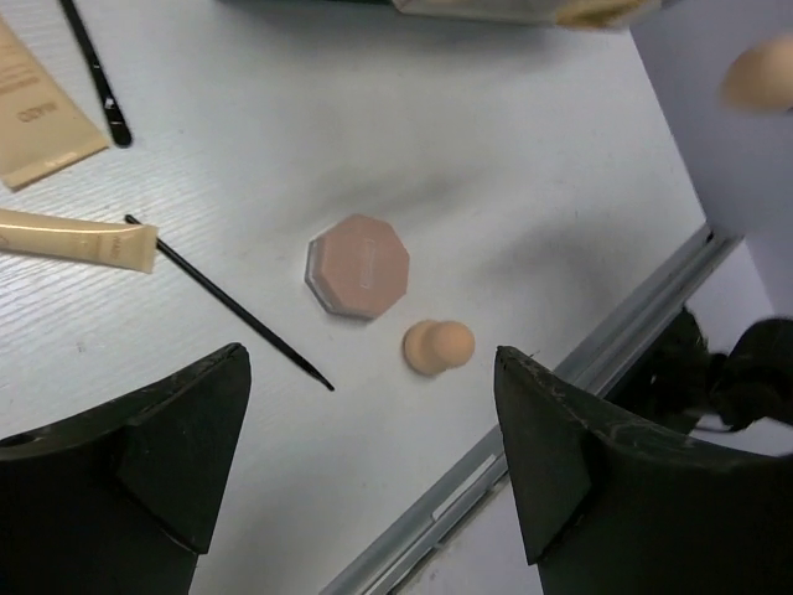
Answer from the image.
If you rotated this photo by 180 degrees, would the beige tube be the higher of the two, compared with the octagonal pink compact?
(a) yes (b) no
b
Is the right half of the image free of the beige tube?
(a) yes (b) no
a
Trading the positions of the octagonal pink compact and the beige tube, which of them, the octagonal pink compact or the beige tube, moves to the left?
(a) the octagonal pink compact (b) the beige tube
a
